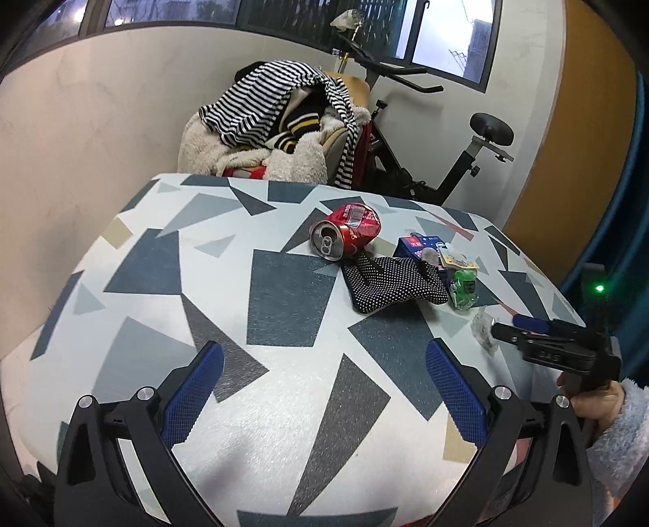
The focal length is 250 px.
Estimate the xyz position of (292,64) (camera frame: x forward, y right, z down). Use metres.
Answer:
(0.641, -0.106, -0.708)

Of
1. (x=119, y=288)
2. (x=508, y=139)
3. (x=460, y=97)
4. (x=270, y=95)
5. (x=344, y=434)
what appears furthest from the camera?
(x=460, y=97)

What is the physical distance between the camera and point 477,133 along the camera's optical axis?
778 millimetres

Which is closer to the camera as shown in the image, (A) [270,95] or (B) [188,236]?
(B) [188,236]

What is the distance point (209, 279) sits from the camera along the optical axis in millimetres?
270

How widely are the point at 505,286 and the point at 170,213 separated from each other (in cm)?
60.7

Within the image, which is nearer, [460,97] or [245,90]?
[245,90]

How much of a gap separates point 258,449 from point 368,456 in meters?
0.086

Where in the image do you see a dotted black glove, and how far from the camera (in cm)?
(398, 283), 26.5 cm

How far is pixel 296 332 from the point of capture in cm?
24.0

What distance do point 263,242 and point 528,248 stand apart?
79.3 centimetres

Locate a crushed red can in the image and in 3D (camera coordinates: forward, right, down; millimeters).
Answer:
[345, 235], at (303, 27, -42)

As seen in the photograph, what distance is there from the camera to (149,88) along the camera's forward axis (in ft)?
1.773

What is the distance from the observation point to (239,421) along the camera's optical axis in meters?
0.161

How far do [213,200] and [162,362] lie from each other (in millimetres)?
316

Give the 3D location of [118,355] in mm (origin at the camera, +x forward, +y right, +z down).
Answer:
(168, -195, 82)

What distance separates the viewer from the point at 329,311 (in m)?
0.269

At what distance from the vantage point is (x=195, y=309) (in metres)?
0.233

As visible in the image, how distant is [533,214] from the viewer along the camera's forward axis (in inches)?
21.72
